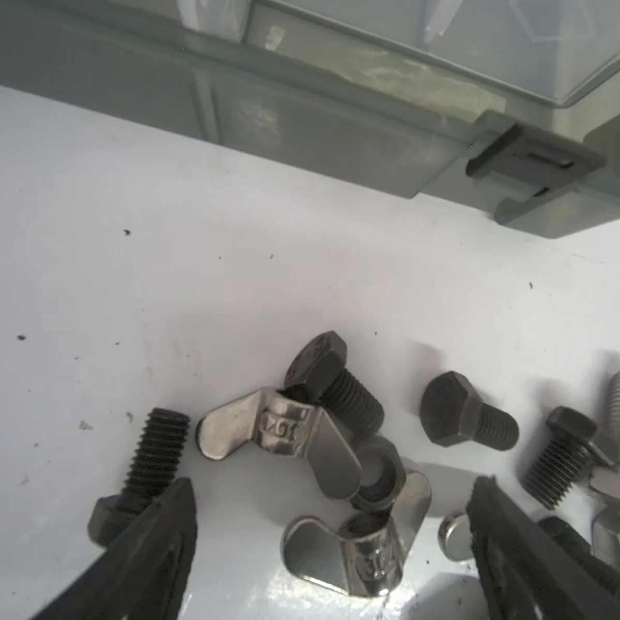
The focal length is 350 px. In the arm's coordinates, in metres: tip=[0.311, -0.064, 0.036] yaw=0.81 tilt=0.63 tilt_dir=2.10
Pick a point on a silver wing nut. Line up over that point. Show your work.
Silver wing nut: pixel (353, 554)
Where the gripper would land: (320, 480)
Offset right in the image ≈ 0.010 m
Offset up in the image ≈ -0.021 m
Image right, in the arm's axes = (cos(yaw), sin(yaw)) = (cos(0.81), sin(0.81)) = (0.689, 0.724)
Image up, in the arm's axes = (-sin(yaw), cos(yaw)) = (-0.724, 0.689)
Move = offset right × image right + offset up × image up = 0.010 × (0.689, 0.724) + (-0.021) × (-0.724, 0.689) = (0.022, -0.007) m
New position = tip + move = (0.311, -0.064) + (0.022, -0.007) = (0.333, -0.071) m
Length of the move = √(0.022² + (-0.007)²) = 0.023 m
Lined up before the move (within 0.02 m)? 0.023 ≥ 0.02, so no
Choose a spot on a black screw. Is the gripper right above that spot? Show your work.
Black screw: pixel (149, 461)
Where the gripper would land: (320, 480)
Offset right in the image ≈ -0.050 m
Offset up in the image ≈ 0.009 m
Image right, in the arm's axes = (cos(yaw), sin(yaw)) = (cos(0.81), sin(0.81)) = (0.689, 0.724)
Image up, in the arm's axes = (-sin(yaw), cos(yaw)) = (-0.724, 0.689)
Move = offset right × image right + offset up × image up = -0.050 × (0.689, 0.724) + 0.009 × (-0.724, 0.689) = (-0.041, -0.030) m
New position = tip + move = (0.311, -0.064) + (-0.041, -0.030) = (0.270, -0.094) m
Length of the move = √((-0.041)² + (-0.030)²) = 0.051 m
Lined up (within 0.02 m)? 0.051 ≥ 0.02, so no
